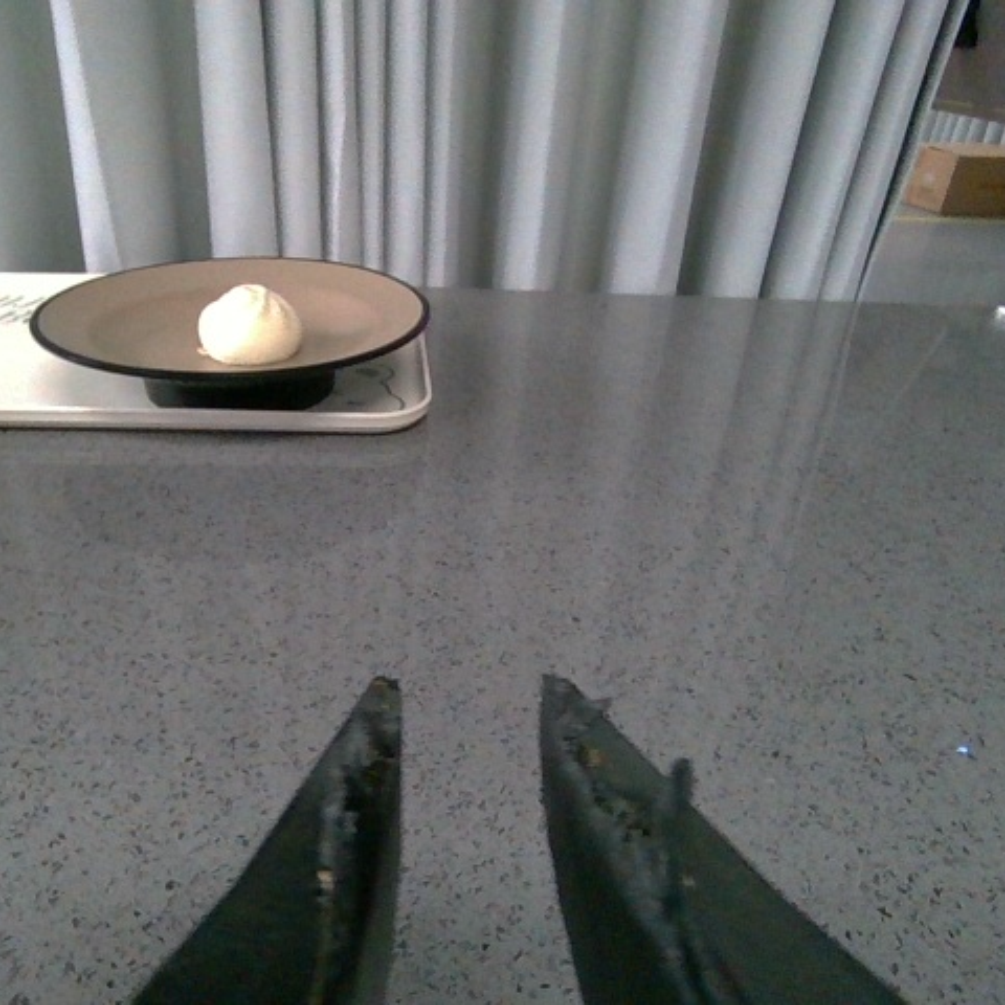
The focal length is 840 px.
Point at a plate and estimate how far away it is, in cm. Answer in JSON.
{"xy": [124, 323], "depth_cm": 51.3}
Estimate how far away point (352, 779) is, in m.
0.078
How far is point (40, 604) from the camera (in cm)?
32.4
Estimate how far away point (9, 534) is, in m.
0.366
